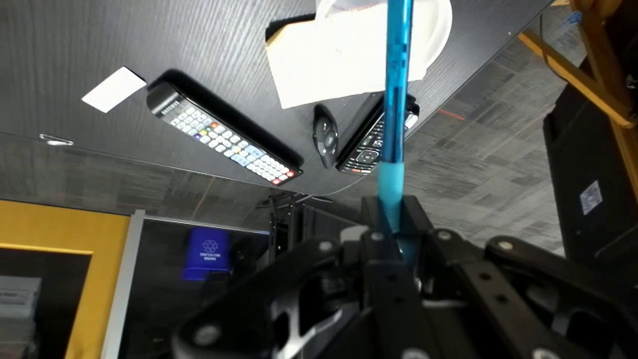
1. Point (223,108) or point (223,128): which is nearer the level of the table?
It's point (223,108).
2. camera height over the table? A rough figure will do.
The camera is at 32 centimeters.
